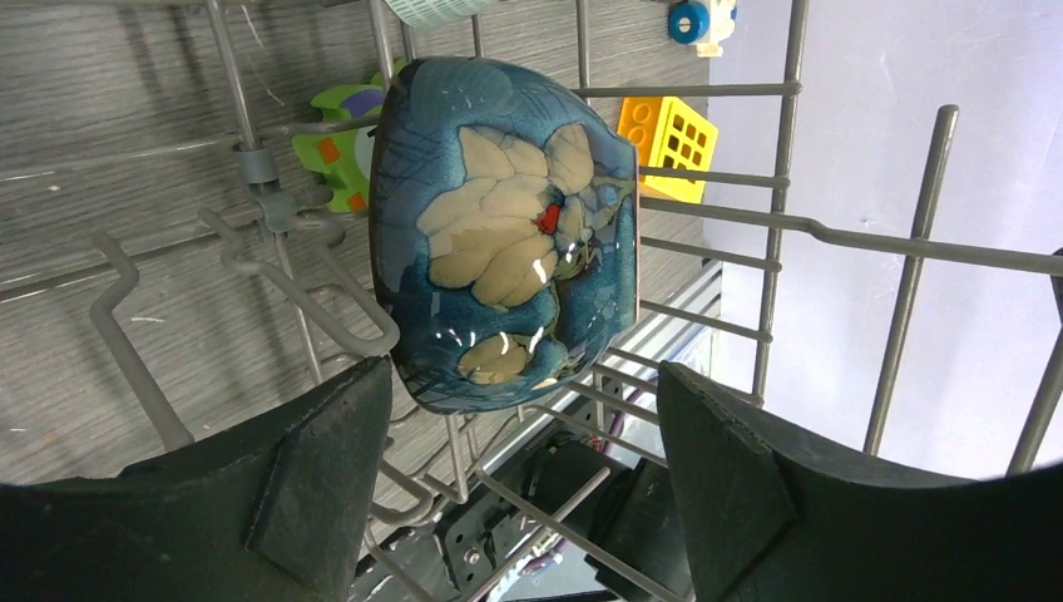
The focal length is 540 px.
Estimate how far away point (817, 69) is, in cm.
44.4
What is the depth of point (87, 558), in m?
0.05
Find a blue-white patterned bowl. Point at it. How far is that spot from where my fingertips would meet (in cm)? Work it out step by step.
Where the fingertips would meet: pixel (522, 369), depth ≈ 14.9 cm
Blue-white patterned bowl: pixel (503, 195), depth ≈ 13.6 cm
Forward = object depth - fingertip depth = 13.6 - 14.9 = -1.3 cm
Right of the fingertips ≈ -0.5 cm
Down from the fingertips ≈ -4.5 cm
Distance = √(forward² + right² + down²) = √((-1.3)² + (-0.5)² + (-4.5)²) = 4.7 cm
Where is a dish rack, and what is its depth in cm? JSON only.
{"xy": [31, 279], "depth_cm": 16.7}
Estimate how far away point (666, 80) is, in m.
0.41
